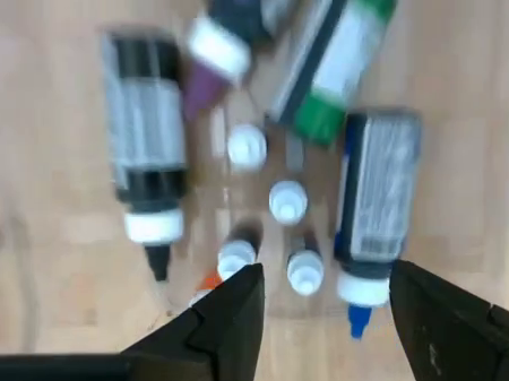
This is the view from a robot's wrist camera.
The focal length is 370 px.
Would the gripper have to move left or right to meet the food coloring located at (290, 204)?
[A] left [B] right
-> A
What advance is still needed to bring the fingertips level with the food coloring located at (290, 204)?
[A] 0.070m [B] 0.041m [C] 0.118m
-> A
